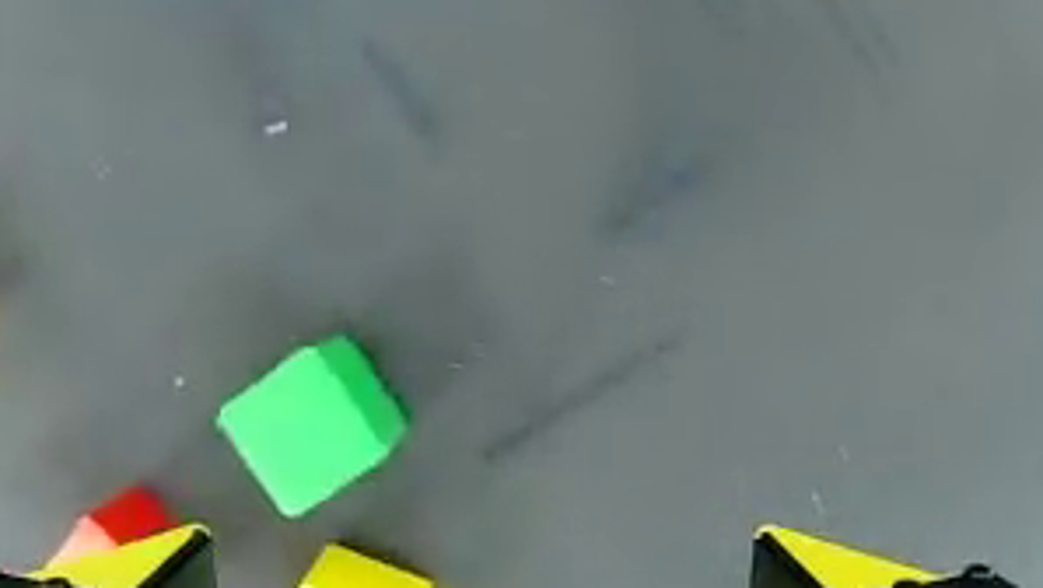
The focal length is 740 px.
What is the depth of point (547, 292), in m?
0.186
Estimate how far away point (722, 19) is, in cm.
18.3
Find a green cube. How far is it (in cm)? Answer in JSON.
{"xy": [320, 418], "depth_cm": 15.8}
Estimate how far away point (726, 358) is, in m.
0.185
